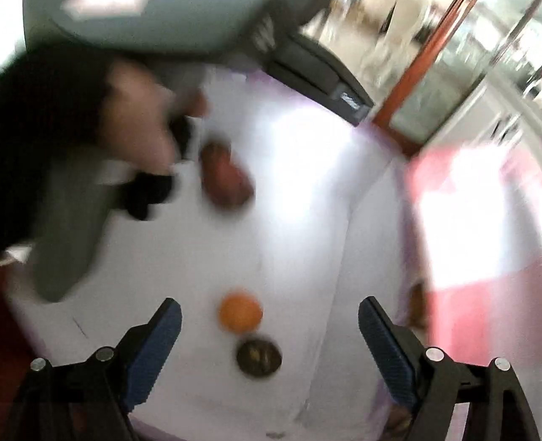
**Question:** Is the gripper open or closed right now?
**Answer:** The gripper is open.

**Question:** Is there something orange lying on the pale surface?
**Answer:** Yes, there is.

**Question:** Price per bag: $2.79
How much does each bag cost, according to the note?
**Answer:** Each bag costs $2.79.

**Question:** Depth to the red fruit @ column 227, row 177, please.
**Answer:** Approx. 28.7 cm.

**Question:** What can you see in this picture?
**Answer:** A blurry view shows a few small round items on a pale surface, with a hand holding a grey device above and two black gripper fingers at the bottom.

